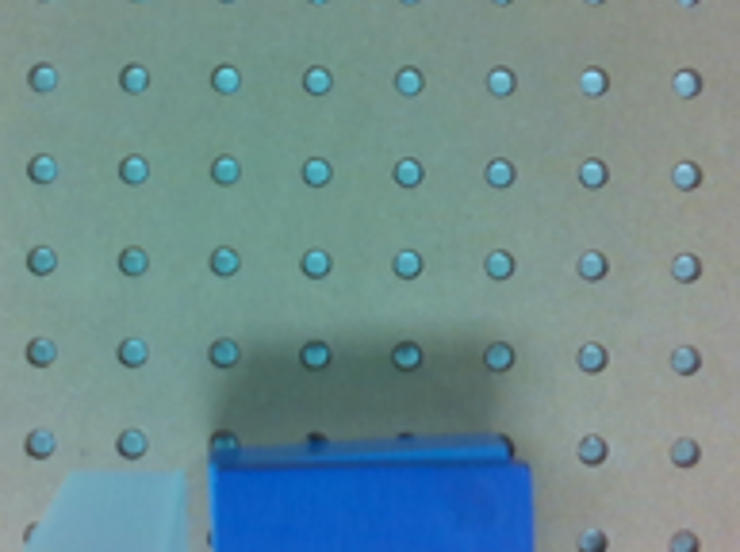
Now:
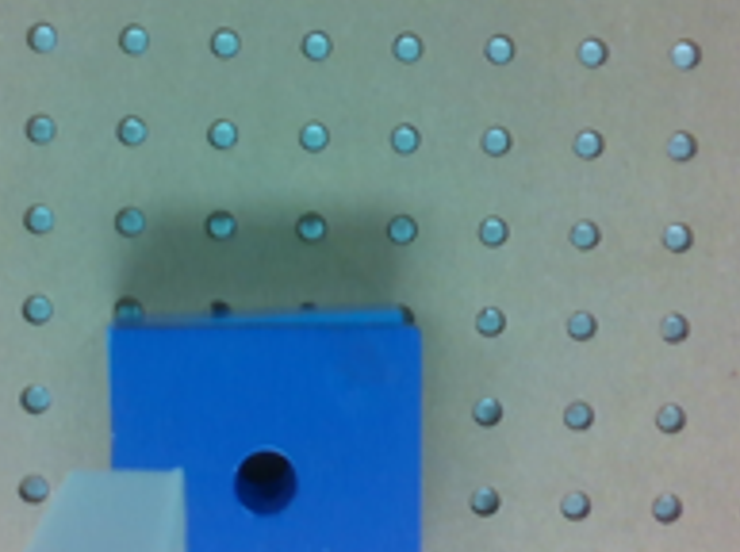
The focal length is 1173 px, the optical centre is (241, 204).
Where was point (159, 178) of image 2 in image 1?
[252, 308]
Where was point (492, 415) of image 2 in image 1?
[597, 546]
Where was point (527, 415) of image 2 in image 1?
[632, 546]
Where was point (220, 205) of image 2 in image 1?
[315, 334]
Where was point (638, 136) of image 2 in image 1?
[735, 258]
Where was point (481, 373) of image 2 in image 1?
[584, 502]
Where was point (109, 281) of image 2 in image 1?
[204, 414]
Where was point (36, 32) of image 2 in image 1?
[128, 165]
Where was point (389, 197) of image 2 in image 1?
[485, 323]
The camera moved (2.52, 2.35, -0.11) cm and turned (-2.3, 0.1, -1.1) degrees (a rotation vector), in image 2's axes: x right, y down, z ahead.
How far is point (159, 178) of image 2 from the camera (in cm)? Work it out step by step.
Match in image 1: (252, 308)
Lens distortion: small
Corrected for the turn = (252, 308) rotated by (2.3, -0.1, 1.1) degrees = (248, 261)
Parallax in x = 248 - 159 = 89 px
Pixels from centre = 248 - 241 = 7 px
Depth = (focal length · move right - pixels from centre · move ahead) / parallax = (1173 · 2.52 - 7 · (-0.11)) / 89 = (2955.96 - (-0.77)) / 89 = 2956.73 / 89 = 33.2 cm
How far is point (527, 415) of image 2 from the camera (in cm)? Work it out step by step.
Match in image 1: (632, 546)
Lens distortion: small
Corrected for the turn = (632, 546) rotated by (2.3, -0.1, 1.1) degrees = (619, 503)
Parallax in x = 619 - 527 = 92 px
Pixels from centre = 619 - 241 = 378 px
Depth = (focal length · move right - pixels from centre · move ahead) / parallax = (1173 · 2.52 - 378 · (-0.11)) / 92 = (2955.96 - (-41.58)) / 92 = 2997.54 / 92 = 32.6 cm
